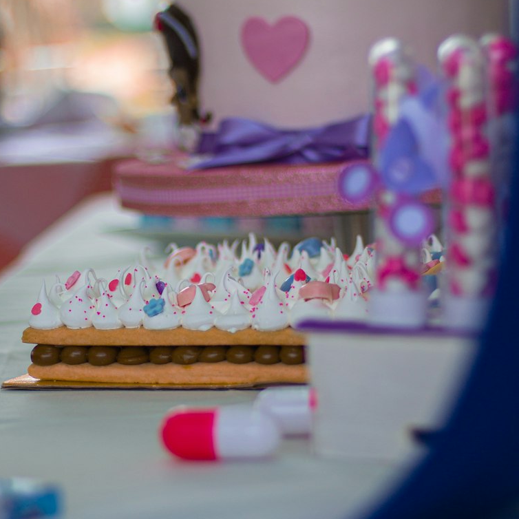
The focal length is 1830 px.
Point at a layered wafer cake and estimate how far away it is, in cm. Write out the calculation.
Pixel: (196, 315)
Edge pixels: (29, 343), (422, 268)
Span in the image = sqrt((422 - 29)**2 + (343 - 268)**2) = 400 px
True span ~ 24.2 cm
Distance from the camera = focal length * true span / span in the image = 1830 * 24.2 / 400 = 110.7 cm
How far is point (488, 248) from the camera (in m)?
0.928
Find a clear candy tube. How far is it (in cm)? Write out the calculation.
Pixel: (469, 187)
Edge pixels: (464, 36), (473, 330)
Span in the image = sqrt((473 - 464)**2 + (330 - 36)**2) = 294 px
True span ~ 14.8 cm
Distance from the camera = focal length * true span / span in the image = 1830 * 14.8 / 294 = 92.1 cm
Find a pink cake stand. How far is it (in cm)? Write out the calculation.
Pixel: (234, 190)
Edge pixels: (117, 187), (438, 193)
Span in the image = sqrt((438 - 117)**2 + (193 - 187)**2) = 321 px
True span ~ 25.4 cm
Distance from the camera = focal length * true span / span in the image = 1830 * 25.4 / 321 = 144.8 cm
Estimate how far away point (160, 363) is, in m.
1.105
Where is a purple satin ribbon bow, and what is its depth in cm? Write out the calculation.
Pixel: (322, 138)
Edge pixels: (190, 160), (438, 119)
Span in the image = sqrt((438 - 190)**2 + (160 - 119)**2) = 251 px
True span ~ 20.0 cm
Distance from the camera = focal length * true span / span in the image = 1830 * 20.0 / 251 = 145.8 cm
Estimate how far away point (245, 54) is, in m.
1.489
